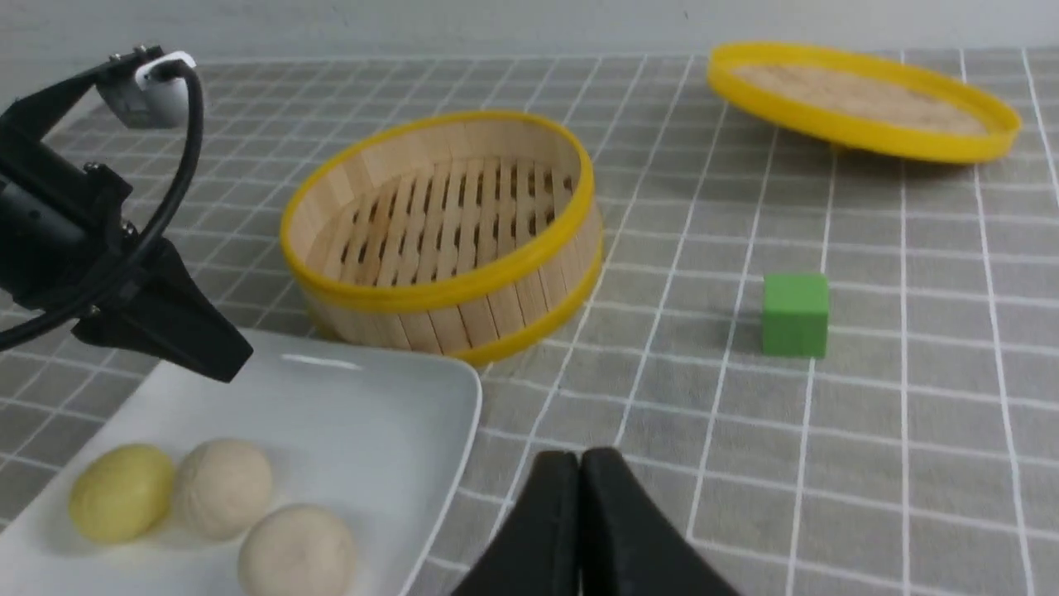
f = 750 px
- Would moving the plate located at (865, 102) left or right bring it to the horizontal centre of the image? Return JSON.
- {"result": "left"}
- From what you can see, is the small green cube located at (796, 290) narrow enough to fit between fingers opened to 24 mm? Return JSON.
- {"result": false}
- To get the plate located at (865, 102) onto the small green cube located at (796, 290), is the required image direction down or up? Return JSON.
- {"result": "down"}
